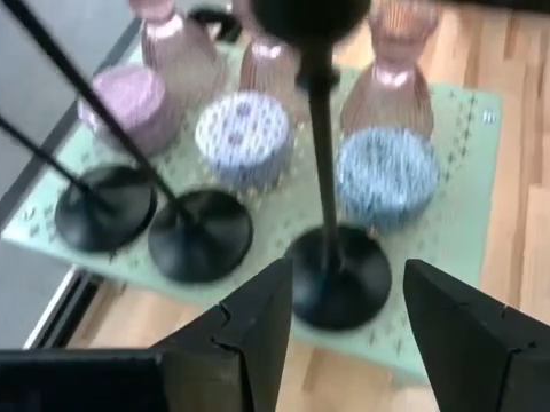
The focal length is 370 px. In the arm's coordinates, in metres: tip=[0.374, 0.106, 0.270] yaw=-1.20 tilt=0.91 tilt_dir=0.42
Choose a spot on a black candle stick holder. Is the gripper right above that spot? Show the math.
Black candle stick holder: at (199, 239)
Where the gripper would land: (347, 353)
Offset right in the image ≈ -0.086 m
Offset up in the image ≈ 0.060 m
Image right, in the arm's axes = (cos(yaw), sin(yaw)) = (cos(-1.20), sin(-1.20)) = (0.362, -0.932)
Image up, in the arm's axes = (-sin(yaw), cos(yaw)) = (0.932, 0.362)
Move = offset right × image right + offset up × image up = -0.086 × (0.362, -0.932) + 0.060 × (0.932, 0.362) = (0.025, 0.102) m
Goal = tip + move = (0.374, 0.106) + (0.025, 0.102) = (0.399, 0.208) m
Distance to move = √(0.025² + 0.102²) = 0.105 m
Lined up (within 0.02 m)? 0.105 ≥ 0.02, so no
